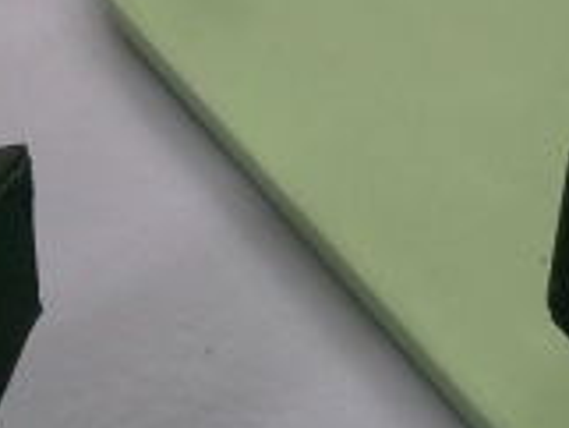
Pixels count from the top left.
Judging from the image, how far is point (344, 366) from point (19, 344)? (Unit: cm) 9.1 cm
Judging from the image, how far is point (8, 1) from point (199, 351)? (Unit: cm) 10.4 cm
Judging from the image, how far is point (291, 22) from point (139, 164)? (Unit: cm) 5.8 cm
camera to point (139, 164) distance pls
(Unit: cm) 17.9 cm
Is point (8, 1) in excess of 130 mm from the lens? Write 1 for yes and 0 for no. 1
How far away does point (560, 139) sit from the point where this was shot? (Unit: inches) 8.1 in
